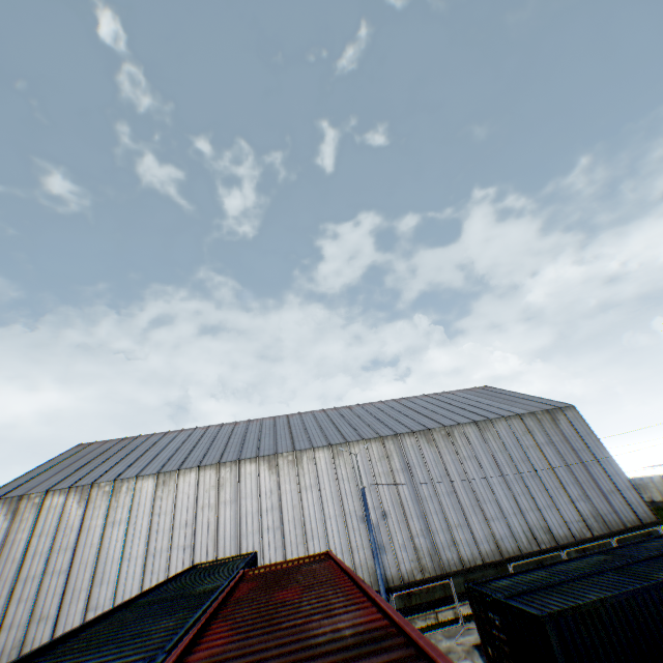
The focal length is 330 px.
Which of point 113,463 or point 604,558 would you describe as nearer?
point 604,558

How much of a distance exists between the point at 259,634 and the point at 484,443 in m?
27.9

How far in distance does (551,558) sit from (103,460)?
117ft

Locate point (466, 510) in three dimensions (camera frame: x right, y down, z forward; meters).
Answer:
(9.91, 13.10, 24.30)

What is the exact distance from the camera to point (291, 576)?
744cm

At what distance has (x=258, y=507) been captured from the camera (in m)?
23.5

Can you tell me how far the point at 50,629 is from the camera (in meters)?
18.7

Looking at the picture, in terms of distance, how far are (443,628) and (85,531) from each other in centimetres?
2289

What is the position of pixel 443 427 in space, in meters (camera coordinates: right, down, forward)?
(9.69, 8.26, 28.58)

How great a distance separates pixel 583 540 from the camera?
2331 centimetres

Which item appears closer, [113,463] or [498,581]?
[498,581]

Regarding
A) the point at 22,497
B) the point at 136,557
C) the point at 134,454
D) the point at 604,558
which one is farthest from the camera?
the point at 134,454

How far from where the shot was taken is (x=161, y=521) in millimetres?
22500

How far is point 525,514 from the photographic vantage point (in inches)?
960

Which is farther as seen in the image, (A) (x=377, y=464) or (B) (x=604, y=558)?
(A) (x=377, y=464)

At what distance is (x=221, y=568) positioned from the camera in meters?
11.4

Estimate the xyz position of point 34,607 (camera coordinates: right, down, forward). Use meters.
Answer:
(-17.21, 16.01, 19.22)

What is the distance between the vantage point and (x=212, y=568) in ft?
38.9

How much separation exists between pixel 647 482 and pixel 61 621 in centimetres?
5912

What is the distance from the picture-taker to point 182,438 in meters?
33.1

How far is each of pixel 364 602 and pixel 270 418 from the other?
34866 millimetres

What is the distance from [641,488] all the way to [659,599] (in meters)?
43.4

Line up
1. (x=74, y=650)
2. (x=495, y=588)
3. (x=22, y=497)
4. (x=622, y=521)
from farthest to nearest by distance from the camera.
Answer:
1. (x=622, y=521)
2. (x=22, y=497)
3. (x=495, y=588)
4. (x=74, y=650)
